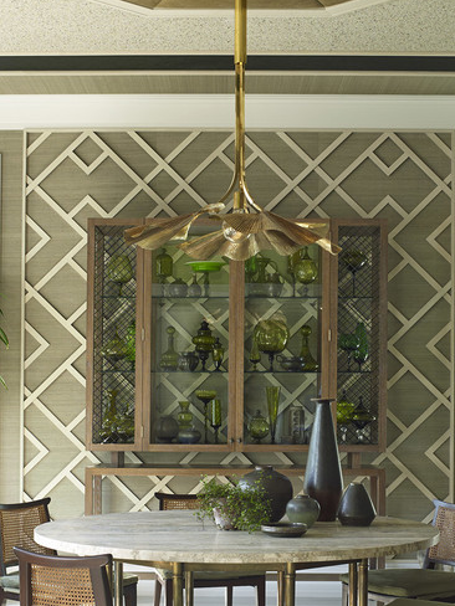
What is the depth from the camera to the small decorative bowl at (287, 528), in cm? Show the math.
Edges: (260, 529), (307, 529)
Real size across the view ≈ 16.7 cm
Apparent size = 307 - 260 = 47 px
Focal length ≈ 980 px
Depth = focal length × real size / apparent size = 980 × 16.7 / 47 = 348.2 cm
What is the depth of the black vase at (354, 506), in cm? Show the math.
Edges: (356, 481), (356, 526)
Real size across the view ≈ 17.6 cm
Apparent size = 526 - 481 = 45 px
Depth = focal length × real size / apparent size = 980 × 17.6 / 45 = 383.3 cm
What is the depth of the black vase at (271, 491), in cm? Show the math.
Edges: (244, 474), (280, 520)
Real size across the view ≈ 22.1 cm
Apparent size = √((280 - 244)² + (520 - 474)²) = 58 px
Depth = focal length × real size / apparent size = 980 × 22.1 / 58 = 373.4 cm
